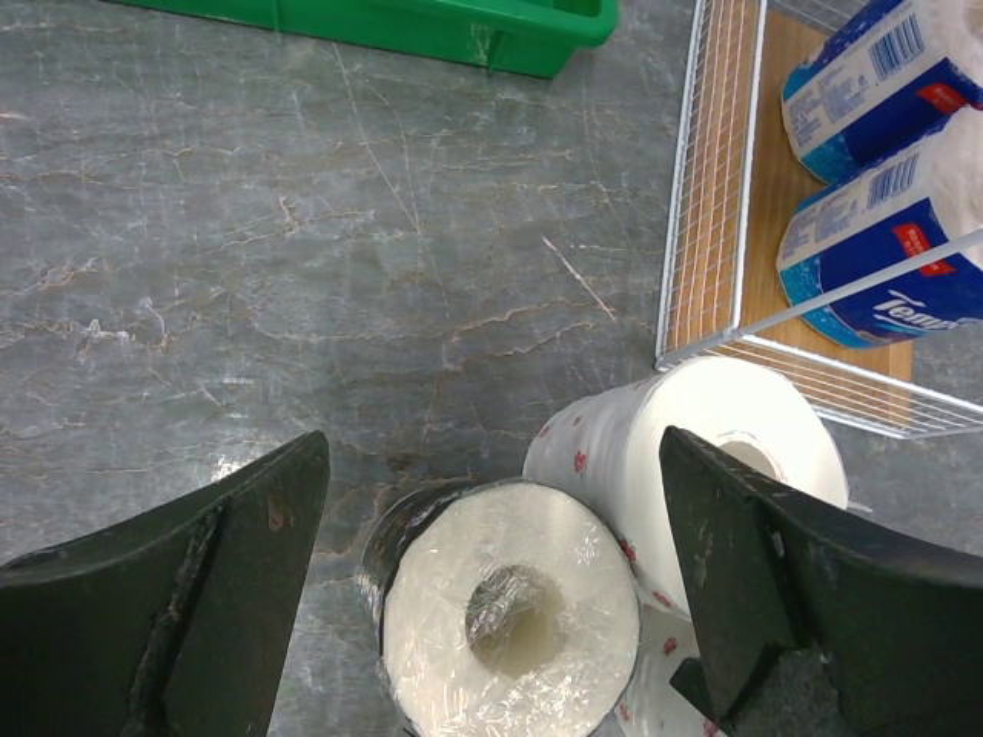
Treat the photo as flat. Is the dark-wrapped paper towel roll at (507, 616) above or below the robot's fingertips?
below
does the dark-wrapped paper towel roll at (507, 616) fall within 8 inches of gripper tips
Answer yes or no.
yes
